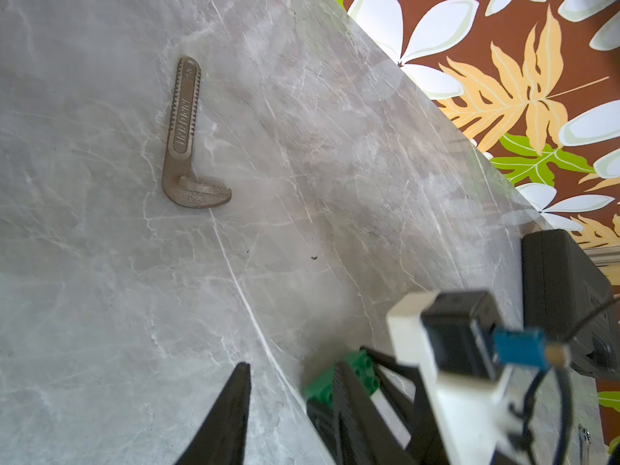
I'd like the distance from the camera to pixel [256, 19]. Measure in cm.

That's 27.5 cm.

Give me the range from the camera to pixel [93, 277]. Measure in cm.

It's roughly 15.8 cm from the lens.

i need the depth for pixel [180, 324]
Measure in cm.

I'd estimate 18.2 cm.

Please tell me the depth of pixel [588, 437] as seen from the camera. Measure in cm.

52.3 cm.

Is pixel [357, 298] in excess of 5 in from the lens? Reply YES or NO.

YES

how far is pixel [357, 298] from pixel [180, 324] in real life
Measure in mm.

approx 172 mm

